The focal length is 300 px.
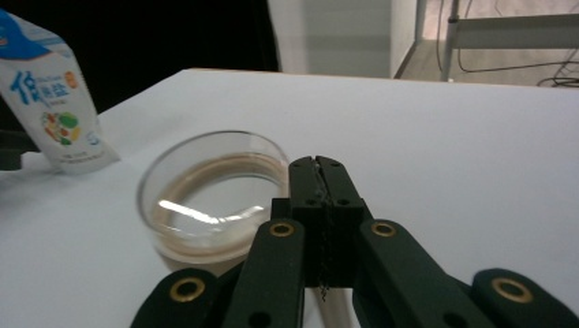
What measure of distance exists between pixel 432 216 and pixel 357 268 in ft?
0.60

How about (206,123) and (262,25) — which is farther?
(262,25)

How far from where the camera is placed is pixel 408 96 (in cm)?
39.6

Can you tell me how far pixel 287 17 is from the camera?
1796 mm

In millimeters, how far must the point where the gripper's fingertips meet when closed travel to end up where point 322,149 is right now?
225

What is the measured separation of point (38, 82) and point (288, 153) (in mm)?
288

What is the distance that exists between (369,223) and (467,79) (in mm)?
2061

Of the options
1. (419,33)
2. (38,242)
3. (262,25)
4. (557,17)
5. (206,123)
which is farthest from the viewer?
(419,33)

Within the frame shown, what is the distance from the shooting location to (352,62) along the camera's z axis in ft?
5.83

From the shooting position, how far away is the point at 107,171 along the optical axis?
0.38 metres

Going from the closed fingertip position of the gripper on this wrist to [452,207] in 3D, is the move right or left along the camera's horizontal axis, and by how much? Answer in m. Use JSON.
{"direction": "right", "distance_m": 0.124}

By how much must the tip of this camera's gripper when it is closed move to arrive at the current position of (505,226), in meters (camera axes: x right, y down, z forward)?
(0.152, 0.040, 0.106)

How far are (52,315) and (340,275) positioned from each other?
25.4cm

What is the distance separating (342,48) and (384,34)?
253mm

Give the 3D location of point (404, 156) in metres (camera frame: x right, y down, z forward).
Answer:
(0.117, -0.007, 0.300)

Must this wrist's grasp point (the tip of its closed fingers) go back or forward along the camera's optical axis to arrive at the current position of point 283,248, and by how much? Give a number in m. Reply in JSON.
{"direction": "back", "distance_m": 0.046}

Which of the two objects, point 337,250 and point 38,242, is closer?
point 337,250

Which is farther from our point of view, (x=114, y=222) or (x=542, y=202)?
(x=114, y=222)

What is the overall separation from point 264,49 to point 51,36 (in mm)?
1557

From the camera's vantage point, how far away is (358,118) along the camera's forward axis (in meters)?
0.37

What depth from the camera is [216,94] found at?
51.4 cm

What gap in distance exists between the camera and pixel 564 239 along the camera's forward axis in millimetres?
202

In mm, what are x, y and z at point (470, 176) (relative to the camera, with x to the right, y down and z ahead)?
(162, 12, 263)

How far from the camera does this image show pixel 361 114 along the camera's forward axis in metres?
0.38

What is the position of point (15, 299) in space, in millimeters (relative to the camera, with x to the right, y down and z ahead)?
(-223, 111, 241)

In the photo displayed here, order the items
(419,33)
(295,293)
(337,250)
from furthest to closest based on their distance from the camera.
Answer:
(419,33) → (337,250) → (295,293)

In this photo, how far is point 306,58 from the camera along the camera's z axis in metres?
1.90
